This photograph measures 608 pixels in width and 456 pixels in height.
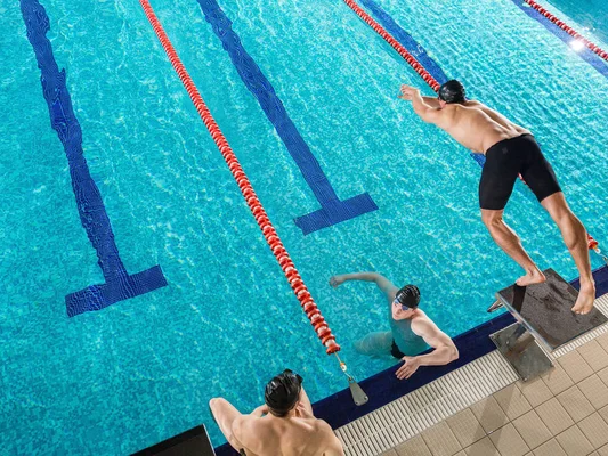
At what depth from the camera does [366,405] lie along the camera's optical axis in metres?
3.12

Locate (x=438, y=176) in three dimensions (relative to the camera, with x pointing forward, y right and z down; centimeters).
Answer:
(451, 124, -48)

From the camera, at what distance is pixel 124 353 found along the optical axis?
339 centimetres

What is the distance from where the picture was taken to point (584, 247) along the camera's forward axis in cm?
299

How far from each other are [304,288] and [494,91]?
329cm

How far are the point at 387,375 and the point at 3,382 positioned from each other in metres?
2.57

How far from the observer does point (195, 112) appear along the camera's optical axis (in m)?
4.83

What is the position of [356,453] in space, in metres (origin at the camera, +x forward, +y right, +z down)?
(2.86, 0.31, 1.32)

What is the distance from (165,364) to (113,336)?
17.8 inches

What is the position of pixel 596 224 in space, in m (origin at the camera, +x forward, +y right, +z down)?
(4.33, 2.57, -0.04)

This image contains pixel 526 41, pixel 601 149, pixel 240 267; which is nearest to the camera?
pixel 240 267

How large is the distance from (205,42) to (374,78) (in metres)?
1.97

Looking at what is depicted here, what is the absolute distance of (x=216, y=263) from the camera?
12.7ft

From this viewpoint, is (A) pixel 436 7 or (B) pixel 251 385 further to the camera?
(A) pixel 436 7

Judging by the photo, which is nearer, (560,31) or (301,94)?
(301,94)

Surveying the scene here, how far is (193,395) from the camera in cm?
324

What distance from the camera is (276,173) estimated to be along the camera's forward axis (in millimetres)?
4454

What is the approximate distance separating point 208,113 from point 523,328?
3.33 meters

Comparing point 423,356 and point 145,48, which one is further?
point 145,48

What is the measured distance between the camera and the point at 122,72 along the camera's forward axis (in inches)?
202

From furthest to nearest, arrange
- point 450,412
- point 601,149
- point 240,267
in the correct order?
point 601,149, point 240,267, point 450,412

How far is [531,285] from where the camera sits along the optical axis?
301cm

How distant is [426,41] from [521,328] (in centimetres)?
387
